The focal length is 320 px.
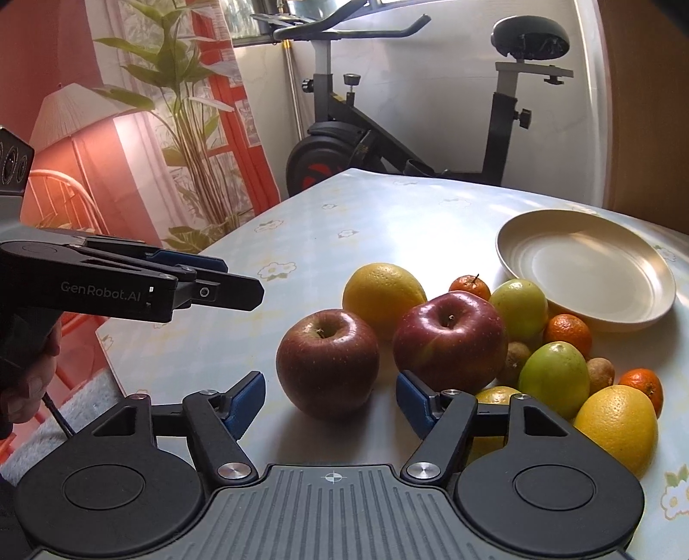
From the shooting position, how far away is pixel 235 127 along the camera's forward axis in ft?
2.501

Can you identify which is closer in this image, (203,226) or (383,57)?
(203,226)

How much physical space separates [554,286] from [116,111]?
2.805 ft

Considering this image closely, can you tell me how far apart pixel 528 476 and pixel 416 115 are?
48.80 inches

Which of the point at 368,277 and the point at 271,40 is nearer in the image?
the point at 368,277

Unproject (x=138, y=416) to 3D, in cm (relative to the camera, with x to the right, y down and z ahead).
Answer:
(-5.2, 3.0, 7.2)

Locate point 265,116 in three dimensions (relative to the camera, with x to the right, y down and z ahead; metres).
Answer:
(-0.271, -0.767, 1.155)

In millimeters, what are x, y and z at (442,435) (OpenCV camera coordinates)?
(27, 32, 71)

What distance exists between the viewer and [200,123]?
688 millimetres

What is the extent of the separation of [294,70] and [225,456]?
151.0 cm

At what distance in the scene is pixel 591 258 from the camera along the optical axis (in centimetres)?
24.5

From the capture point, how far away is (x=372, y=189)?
1.715 ft

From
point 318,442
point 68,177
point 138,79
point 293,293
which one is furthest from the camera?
point 138,79

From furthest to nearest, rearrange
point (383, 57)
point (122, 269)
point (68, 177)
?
point (383, 57)
point (68, 177)
point (122, 269)

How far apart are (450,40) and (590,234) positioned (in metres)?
0.930

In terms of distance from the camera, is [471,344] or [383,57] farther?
[383,57]

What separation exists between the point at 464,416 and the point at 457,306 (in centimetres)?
9.8

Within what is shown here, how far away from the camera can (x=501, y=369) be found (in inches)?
6.27

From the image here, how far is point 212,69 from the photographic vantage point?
64.7cm

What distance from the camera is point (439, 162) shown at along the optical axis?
107.0 cm

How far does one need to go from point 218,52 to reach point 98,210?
0.522 meters

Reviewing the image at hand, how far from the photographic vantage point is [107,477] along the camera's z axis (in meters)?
0.047

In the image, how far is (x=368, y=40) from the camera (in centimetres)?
90.7
